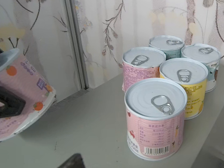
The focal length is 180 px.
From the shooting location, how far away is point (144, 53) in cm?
31.6

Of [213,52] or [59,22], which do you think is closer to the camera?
[213,52]

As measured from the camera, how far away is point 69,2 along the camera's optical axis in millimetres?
834

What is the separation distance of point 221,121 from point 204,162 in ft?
0.255

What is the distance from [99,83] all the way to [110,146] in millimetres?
732

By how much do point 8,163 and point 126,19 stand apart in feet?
1.794

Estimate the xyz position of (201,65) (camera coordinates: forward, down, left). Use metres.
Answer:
(0.261, -0.026, -0.141)

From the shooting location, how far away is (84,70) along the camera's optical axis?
3.286ft

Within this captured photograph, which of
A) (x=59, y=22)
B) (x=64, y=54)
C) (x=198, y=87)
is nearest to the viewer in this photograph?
(x=198, y=87)

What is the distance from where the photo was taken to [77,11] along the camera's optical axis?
0.856m

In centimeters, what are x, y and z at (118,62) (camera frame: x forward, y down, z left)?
(81.4, -8.9, -3.2)

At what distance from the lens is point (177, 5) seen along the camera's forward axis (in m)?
0.506

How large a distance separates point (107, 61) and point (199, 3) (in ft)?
1.636

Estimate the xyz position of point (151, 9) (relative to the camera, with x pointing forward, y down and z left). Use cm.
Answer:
(58.1, -23.6, -13.1)

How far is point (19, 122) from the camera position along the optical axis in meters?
0.237

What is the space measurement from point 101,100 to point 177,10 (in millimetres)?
371

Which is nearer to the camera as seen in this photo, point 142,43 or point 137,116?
point 137,116

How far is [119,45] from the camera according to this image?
76.6cm

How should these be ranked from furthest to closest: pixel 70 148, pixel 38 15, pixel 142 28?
pixel 38 15 → pixel 142 28 → pixel 70 148

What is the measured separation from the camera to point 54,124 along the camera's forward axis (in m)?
0.295

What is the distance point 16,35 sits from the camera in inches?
31.00

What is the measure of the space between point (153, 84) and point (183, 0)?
375 mm
